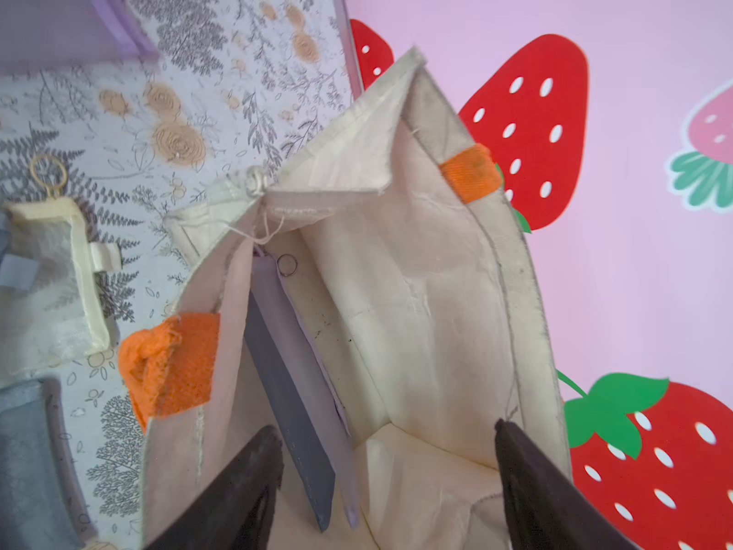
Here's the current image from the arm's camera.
lens-to-spot at column 415, row 349 distance (millimeters):
341
the spot at column 543, row 426 camera distance (millimeters):
228
straight-line distance the spot at column 415, row 349 to the spot at column 65, row 127 (millimeters):
367
